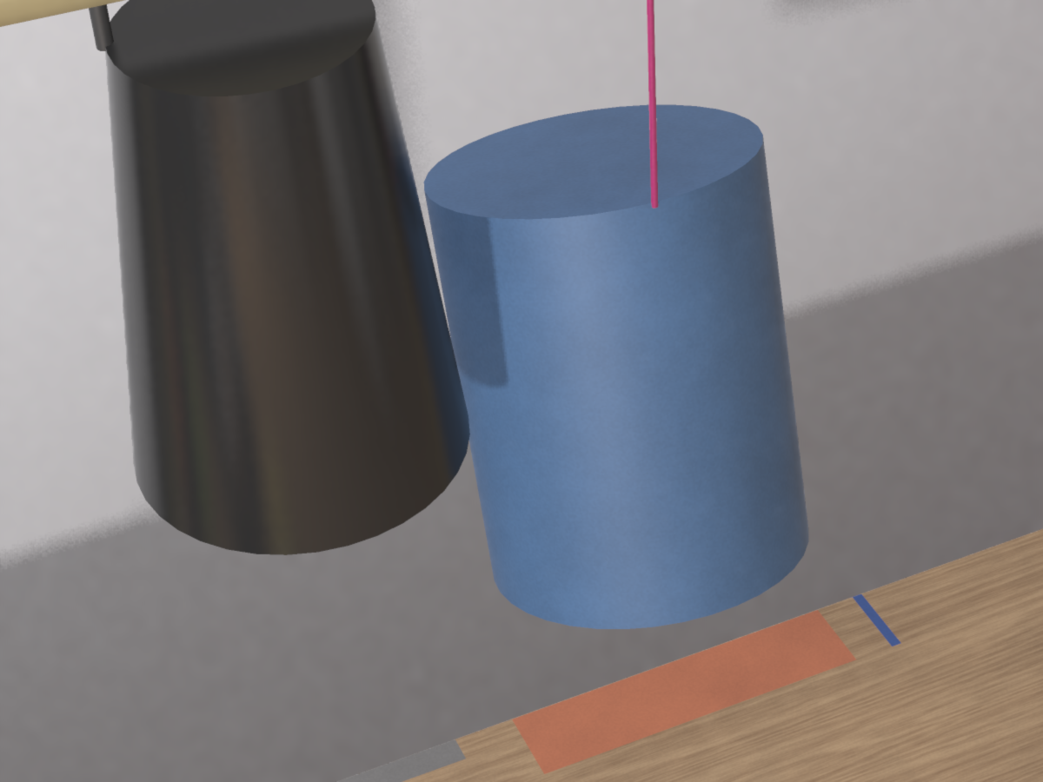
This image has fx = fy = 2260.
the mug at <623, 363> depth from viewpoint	50.4 centimeters
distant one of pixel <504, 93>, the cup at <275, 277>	pixel <504, 93>
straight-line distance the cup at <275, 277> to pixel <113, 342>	61.8 centimeters
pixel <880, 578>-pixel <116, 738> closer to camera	pixel <116, 738>
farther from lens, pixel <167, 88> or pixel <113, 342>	pixel <113, 342>
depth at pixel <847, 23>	109.7 centimeters
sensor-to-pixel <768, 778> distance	72.7 centimeters
